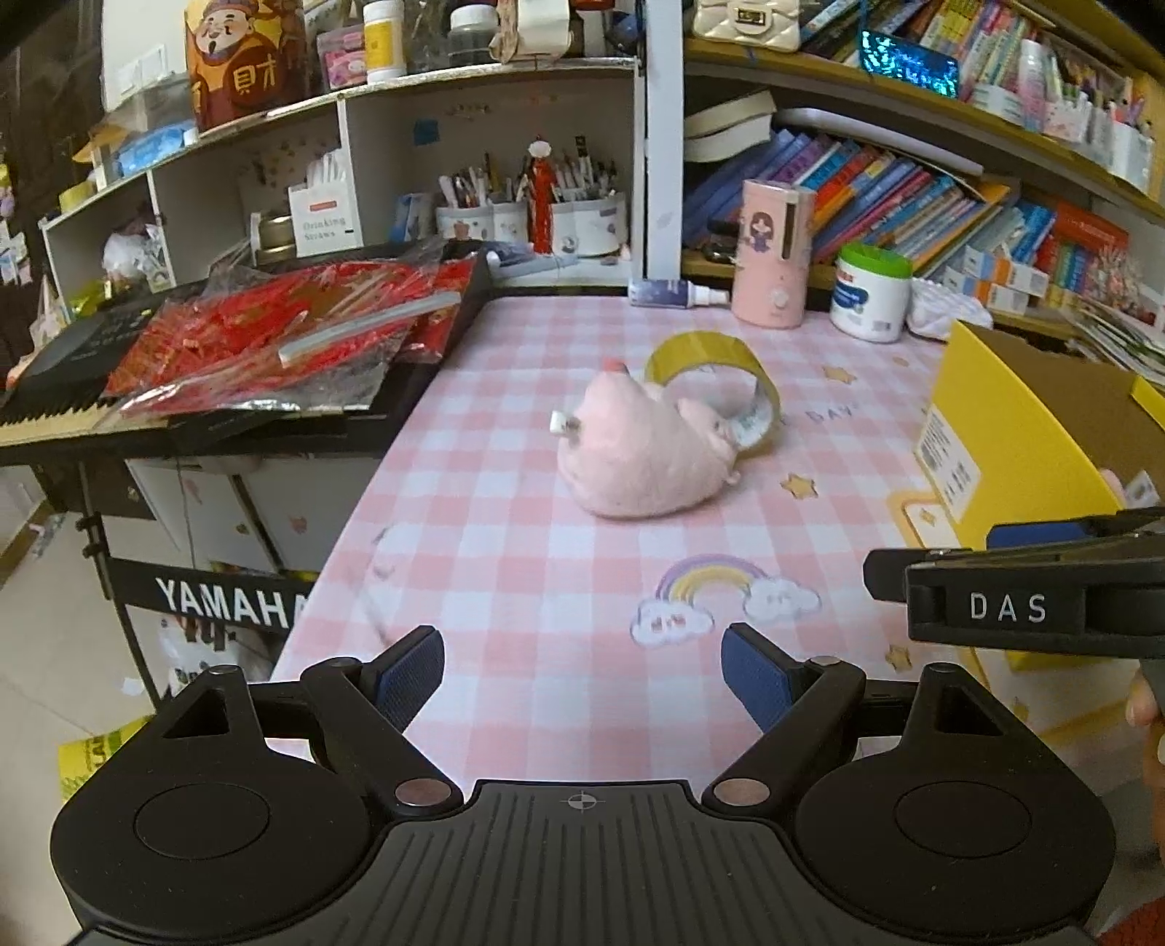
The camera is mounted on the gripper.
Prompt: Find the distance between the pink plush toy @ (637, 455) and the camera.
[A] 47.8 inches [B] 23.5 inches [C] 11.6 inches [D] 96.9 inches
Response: C

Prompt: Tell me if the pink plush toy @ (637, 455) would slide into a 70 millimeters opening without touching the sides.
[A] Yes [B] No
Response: B

